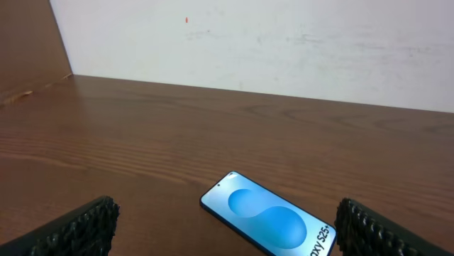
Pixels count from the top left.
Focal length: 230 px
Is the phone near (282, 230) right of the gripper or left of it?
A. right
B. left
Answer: A
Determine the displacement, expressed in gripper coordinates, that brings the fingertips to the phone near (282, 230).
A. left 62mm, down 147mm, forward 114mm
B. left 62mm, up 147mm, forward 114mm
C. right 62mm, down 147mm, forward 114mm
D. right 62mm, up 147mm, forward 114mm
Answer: C
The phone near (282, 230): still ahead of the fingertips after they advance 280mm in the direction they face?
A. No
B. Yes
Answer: A
